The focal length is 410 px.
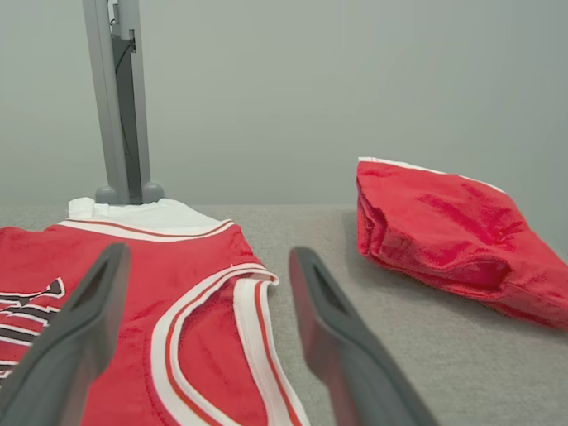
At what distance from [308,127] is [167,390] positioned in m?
0.611

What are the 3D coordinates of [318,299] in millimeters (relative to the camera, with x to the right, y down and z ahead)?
(7, 19, 91)

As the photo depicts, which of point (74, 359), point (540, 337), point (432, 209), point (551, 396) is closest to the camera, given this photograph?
point (74, 359)

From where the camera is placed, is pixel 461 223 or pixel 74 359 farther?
pixel 461 223

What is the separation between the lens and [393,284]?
1.034ft

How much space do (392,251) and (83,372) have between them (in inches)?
9.62

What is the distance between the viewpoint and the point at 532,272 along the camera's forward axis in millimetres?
280

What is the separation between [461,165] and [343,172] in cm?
22.4

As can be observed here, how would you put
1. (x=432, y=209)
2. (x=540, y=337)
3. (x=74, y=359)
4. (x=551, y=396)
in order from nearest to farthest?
1. (x=74, y=359)
2. (x=551, y=396)
3. (x=540, y=337)
4. (x=432, y=209)

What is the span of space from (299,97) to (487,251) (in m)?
0.488

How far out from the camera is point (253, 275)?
0.918 ft

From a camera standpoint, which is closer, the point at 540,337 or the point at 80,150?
the point at 540,337

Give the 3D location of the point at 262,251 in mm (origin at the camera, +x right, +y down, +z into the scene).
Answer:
(-19, 32, 341)

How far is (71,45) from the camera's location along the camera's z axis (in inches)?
23.23

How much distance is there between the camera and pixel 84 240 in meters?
0.296

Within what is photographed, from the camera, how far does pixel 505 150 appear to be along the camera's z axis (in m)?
0.832

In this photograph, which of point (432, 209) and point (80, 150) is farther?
point (80, 150)

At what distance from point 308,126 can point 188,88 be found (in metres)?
0.219

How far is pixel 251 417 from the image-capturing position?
193mm

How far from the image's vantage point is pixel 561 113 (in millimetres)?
815

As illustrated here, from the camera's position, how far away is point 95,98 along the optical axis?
0.634 m

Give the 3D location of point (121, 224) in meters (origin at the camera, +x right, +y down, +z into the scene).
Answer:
(-0.141, 0.009, 0.335)

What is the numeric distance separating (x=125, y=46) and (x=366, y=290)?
552mm
